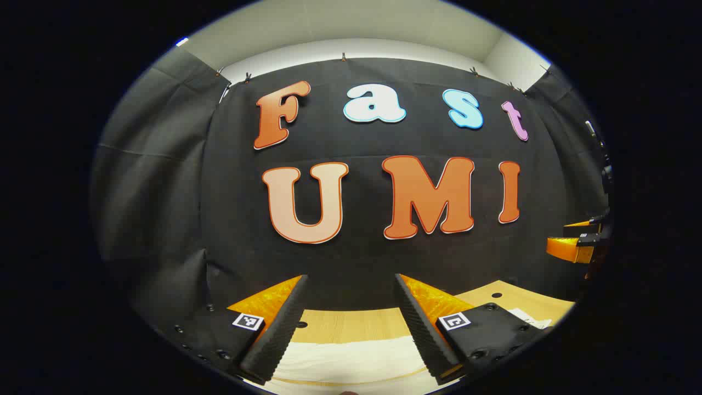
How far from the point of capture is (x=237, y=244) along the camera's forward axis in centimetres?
60.8

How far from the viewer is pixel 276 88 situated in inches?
25.44

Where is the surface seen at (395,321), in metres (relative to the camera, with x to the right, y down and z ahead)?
(0.188, 0.561, 0.540)

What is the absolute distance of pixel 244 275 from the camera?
1.970 ft

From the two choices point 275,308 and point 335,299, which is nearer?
point 275,308

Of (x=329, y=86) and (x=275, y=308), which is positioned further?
(x=329, y=86)

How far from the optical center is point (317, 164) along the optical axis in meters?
0.593

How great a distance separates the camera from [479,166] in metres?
0.528

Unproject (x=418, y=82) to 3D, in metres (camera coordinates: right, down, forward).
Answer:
(0.297, -0.582, 0.556)

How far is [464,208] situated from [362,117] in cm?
52.5

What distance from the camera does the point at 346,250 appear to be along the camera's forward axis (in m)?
0.603

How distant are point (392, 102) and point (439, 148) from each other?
27.1cm

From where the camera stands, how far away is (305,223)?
0.601 meters

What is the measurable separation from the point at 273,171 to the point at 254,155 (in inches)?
5.62

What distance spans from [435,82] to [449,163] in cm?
45.2

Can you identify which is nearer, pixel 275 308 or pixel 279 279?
pixel 275 308

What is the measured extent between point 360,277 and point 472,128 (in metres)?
0.814

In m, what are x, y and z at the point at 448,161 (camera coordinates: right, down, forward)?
(0.349, -0.159, 0.538)

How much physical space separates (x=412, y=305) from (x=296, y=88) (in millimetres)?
892

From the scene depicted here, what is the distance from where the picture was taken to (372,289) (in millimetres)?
615

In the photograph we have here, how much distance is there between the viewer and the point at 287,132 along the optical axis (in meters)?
0.615
